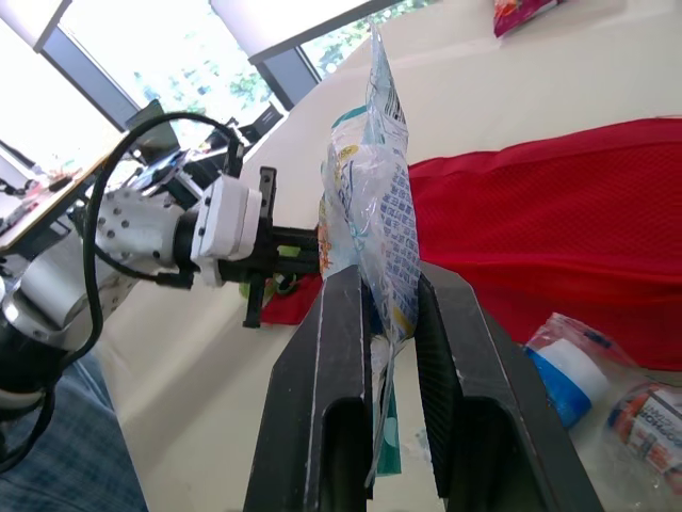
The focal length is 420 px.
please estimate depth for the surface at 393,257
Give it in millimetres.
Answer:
80 millimeters
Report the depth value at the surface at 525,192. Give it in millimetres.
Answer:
282 millimeters
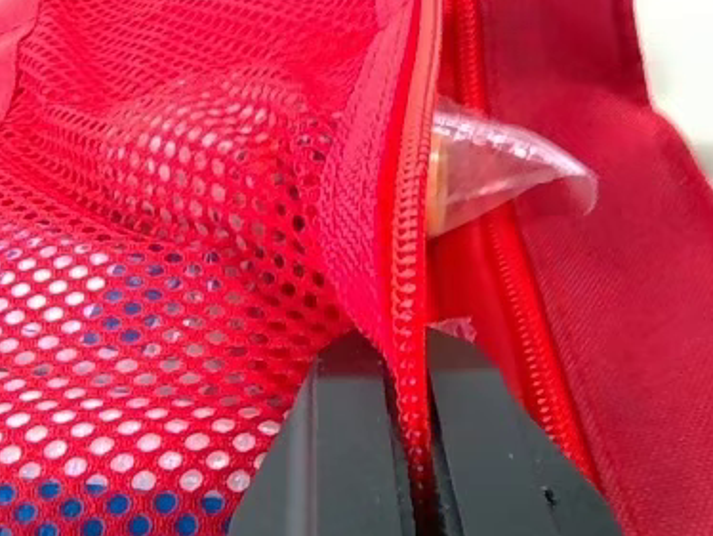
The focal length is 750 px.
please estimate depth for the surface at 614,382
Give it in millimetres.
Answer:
110 millimeters
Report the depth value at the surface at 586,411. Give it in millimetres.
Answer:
106 millimeters
